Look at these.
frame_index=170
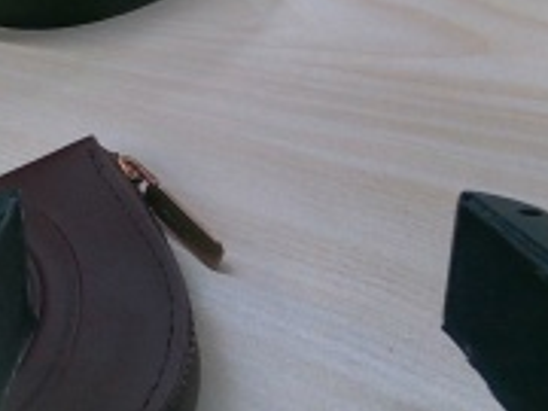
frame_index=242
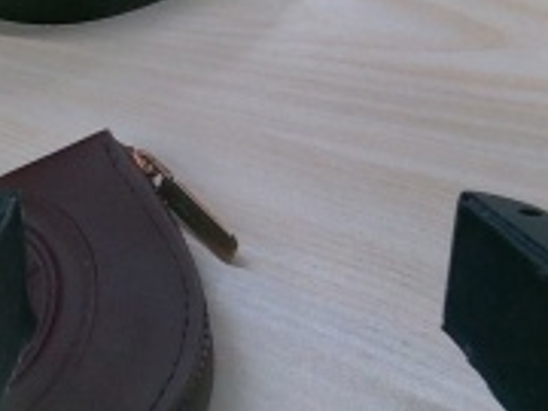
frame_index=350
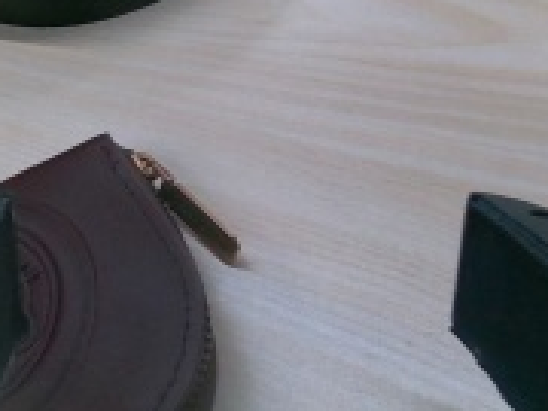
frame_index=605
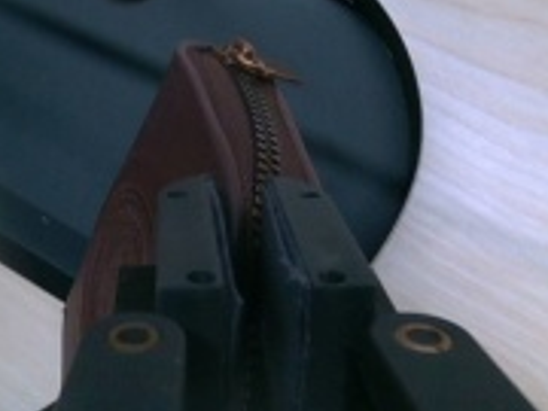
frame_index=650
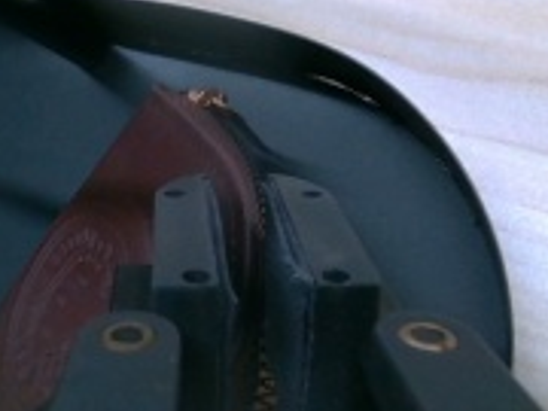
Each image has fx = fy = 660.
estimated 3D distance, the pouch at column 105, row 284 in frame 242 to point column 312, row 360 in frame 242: 49 millimetres.
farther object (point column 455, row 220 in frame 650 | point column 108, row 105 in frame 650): Point column 108, row 105 in frame 650.
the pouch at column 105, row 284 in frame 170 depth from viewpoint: 141 millimetres.
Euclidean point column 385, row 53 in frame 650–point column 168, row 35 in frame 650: 62 millimetres.
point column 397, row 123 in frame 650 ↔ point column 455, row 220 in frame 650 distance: 28 millimetres.
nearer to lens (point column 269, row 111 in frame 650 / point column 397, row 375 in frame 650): Point column 397, row 375 in frame 650.
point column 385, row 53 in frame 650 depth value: 179 millimetres.
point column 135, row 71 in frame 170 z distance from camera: 211 millimetres.
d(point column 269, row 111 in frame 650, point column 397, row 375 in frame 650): 123 millimetres.
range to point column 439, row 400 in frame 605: 65 millimetres.
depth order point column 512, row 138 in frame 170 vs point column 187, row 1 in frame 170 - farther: Point column 187, row 1 in frame 170.
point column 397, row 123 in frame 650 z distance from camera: 169 millimetres.
